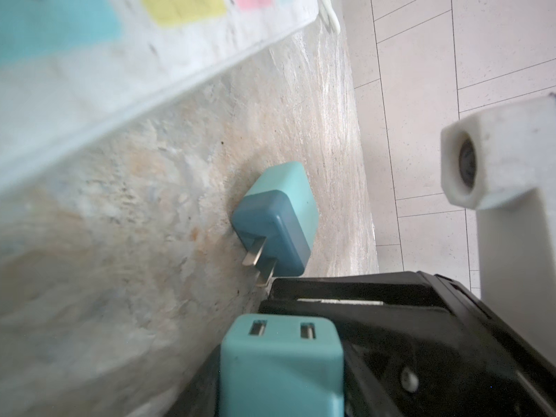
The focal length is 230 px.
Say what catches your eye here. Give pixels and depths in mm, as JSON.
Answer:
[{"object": "teal plug", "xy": [281, 364], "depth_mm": 70}]

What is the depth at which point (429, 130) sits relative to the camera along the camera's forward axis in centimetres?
45.7

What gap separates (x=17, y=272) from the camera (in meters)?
0.05

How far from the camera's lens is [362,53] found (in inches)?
18.86

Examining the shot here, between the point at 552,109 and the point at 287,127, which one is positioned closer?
the point at 552,109

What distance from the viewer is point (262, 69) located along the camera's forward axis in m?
0.15

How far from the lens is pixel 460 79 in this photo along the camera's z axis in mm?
420

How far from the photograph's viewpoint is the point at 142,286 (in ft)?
0.23

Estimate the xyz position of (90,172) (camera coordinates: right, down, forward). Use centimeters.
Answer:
(-4.9, -0.9, 6.3)

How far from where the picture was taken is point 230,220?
10.7cm

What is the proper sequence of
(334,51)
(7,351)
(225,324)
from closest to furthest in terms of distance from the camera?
(7,351), (225,324), (334,51)

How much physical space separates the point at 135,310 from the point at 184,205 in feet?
0.12

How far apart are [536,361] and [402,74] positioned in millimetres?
507

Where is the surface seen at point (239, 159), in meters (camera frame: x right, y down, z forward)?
(-0.019, -0.023, 0.119)

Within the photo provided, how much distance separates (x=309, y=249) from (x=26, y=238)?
0.10 metres

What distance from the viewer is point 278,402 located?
0.227 feet

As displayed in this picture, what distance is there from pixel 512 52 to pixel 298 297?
21.05 inches

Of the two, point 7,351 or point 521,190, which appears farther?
point 521,190
